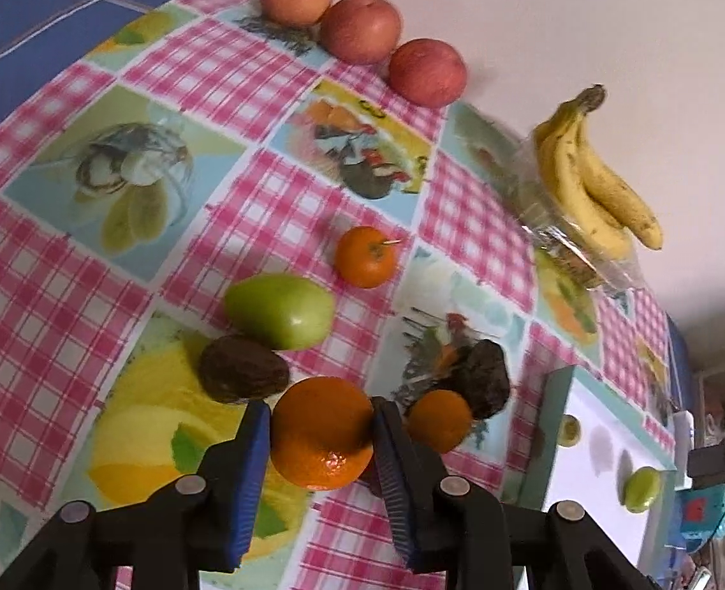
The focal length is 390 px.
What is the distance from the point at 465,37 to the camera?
0.359m

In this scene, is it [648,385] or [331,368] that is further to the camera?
[648,385]

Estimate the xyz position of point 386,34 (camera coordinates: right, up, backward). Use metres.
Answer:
(0.029, 0.242, -0.307)

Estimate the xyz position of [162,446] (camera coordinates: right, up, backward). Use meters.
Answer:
(-0.089, -0.069, -0.151)

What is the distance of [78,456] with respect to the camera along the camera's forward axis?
5.07 inches

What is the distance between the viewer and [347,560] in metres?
0.170

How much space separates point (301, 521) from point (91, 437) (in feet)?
0.357

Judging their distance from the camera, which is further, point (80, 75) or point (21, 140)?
point (80, 75)

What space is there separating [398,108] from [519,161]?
4.96 inches

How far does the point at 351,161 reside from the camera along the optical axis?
0.270 metres

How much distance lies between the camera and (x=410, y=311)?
0.250m

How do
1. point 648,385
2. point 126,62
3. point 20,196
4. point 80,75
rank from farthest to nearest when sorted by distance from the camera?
point 648,385
point 126,62
point 80,75
point 20,196

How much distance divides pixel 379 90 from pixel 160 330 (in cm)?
29.6

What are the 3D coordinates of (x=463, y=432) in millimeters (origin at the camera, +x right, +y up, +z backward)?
(57, -75, -202)

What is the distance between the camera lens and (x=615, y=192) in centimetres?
32.8

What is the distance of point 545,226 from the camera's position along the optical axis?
33.3 cm

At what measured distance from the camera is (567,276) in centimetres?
36.8

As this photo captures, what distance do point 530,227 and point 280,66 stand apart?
26.5 cm

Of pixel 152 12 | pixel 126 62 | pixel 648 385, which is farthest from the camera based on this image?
pixel 648 385

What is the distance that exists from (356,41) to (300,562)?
39.3 cm

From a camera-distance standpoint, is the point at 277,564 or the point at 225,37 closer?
the point at 277,564

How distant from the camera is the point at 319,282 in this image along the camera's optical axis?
0.739ft

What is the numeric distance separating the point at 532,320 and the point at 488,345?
7.7 centimetres
